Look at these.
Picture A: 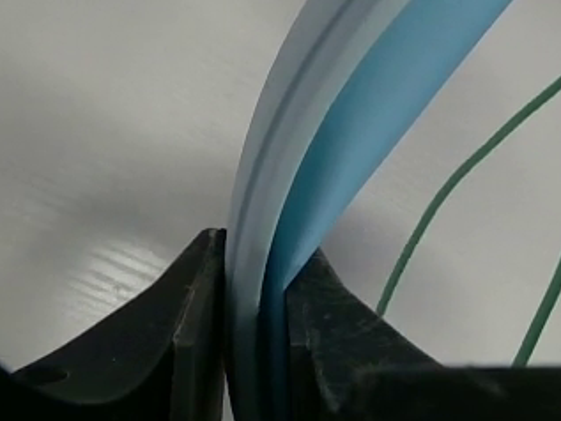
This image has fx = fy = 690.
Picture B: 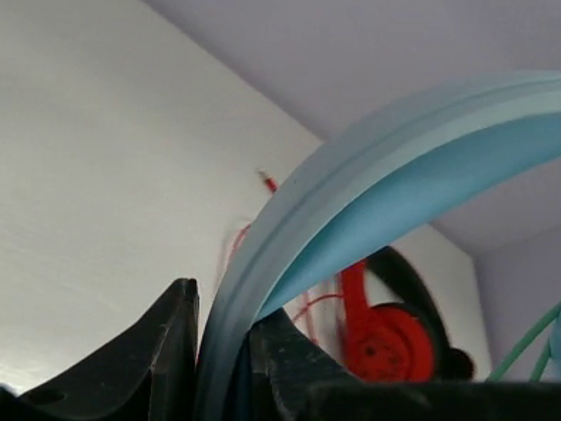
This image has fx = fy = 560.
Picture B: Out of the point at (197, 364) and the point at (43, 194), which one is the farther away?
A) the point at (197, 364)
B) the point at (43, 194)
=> B) the point at (43, 194)
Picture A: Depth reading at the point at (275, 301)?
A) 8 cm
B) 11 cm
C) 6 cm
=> B) 11 cm
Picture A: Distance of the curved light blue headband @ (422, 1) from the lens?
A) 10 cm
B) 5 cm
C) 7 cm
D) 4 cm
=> A) 10 cm
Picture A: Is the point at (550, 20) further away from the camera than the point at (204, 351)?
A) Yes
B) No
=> A) Yes
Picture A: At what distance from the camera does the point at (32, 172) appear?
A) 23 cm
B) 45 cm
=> A) 23 cm
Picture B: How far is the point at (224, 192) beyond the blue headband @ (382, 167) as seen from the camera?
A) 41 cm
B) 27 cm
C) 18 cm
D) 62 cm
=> A) 41 cm
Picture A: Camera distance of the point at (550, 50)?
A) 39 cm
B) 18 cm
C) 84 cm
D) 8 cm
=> A) 39 cm
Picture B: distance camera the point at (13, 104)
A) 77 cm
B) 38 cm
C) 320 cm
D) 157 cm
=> B) 38 cm
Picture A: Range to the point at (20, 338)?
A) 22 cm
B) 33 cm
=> A) 22 cm
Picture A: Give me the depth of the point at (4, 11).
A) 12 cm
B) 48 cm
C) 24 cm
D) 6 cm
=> C) 24 cm
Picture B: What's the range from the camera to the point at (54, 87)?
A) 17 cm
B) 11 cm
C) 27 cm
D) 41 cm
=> D) 41 cm
